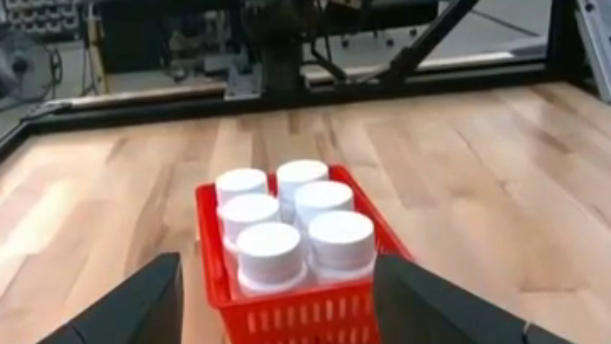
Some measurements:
[INFO] the red basket located at [297, 314] lateral offset from jaws (cm): right: 2.8
[INFO] fingertip advance needed to reach the red basket located at [297, 314] (cm): 17.2
[INFO] Own-frame vertical fingertip shift toward the red basket located at [297, 314]: down
